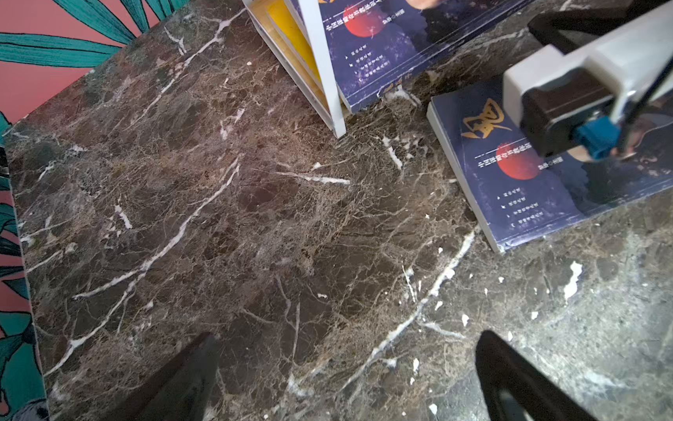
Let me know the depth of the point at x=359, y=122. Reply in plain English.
The depth of the point at x=359, y=122 is 29 cm.

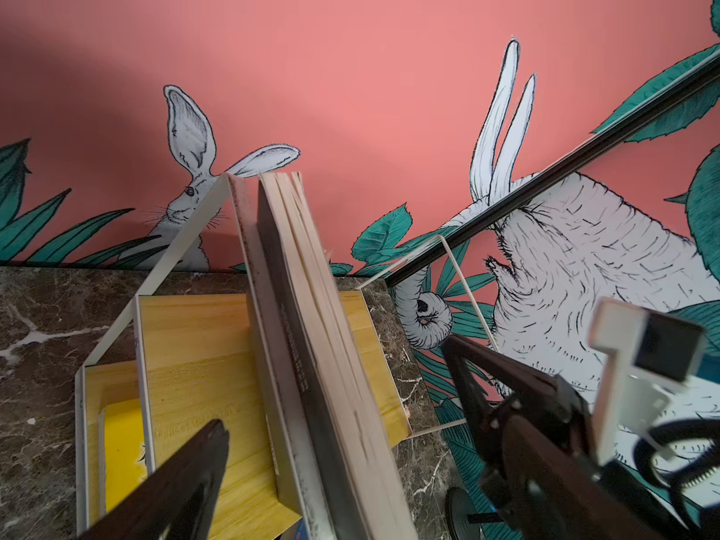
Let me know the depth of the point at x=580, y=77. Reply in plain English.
The depth of the point at x=580, y=77 is 50 cm.

